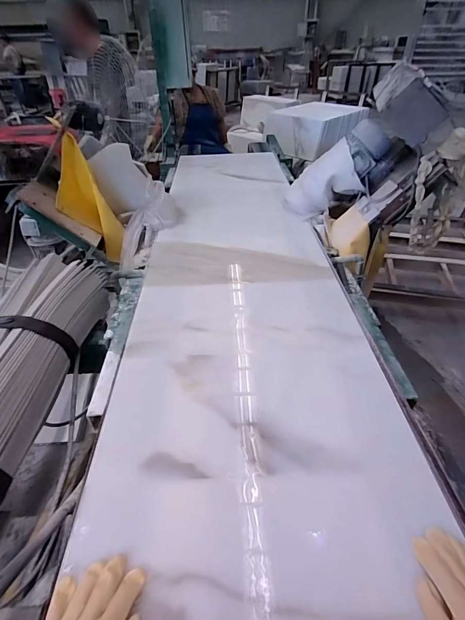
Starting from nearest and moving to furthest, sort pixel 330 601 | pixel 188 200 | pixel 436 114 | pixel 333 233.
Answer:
pixel 330 601, pixel 436 114, pixel 333 233, pixel 188 200

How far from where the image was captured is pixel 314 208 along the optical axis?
1.388 metres

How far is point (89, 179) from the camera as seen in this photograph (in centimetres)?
121.3

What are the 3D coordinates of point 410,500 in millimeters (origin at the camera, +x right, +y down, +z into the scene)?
(293, 314, 580)

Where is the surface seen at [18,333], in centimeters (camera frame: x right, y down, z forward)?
(-55.5, 6.1, 91.2)

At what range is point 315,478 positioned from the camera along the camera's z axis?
61.0 cm

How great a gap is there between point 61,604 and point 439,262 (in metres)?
2.322

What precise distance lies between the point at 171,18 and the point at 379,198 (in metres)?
1.411

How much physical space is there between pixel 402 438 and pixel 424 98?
95.9 centimetres

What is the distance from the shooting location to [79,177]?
1202 millimetres

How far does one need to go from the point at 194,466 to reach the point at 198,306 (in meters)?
0.446

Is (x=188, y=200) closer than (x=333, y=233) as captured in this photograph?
No

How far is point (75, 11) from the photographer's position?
211.7 centimetres

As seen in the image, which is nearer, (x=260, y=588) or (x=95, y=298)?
(x=260, y=588)

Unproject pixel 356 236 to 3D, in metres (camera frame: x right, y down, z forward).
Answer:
(0.427, -0.253, 1.213)

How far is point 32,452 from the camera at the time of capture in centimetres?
104.7

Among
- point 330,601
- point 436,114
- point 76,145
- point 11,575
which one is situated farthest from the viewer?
point 76,145

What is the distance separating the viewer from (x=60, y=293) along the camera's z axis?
1030mm

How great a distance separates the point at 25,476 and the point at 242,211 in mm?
1173

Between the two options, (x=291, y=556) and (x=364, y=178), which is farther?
(x=364, y=178)

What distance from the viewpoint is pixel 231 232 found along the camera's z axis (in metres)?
1.368

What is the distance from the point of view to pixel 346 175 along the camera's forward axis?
49.15 inches

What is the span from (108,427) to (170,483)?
17.6cm
